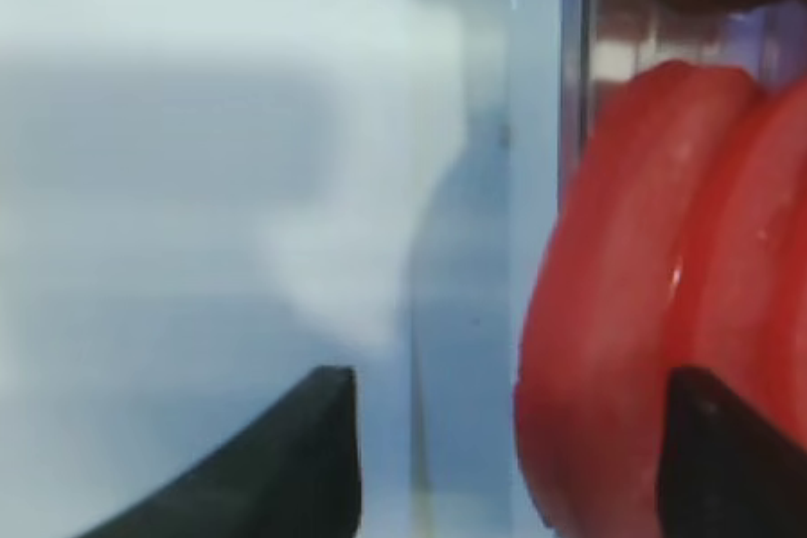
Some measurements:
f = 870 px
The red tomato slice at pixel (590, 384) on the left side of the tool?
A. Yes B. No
B. No

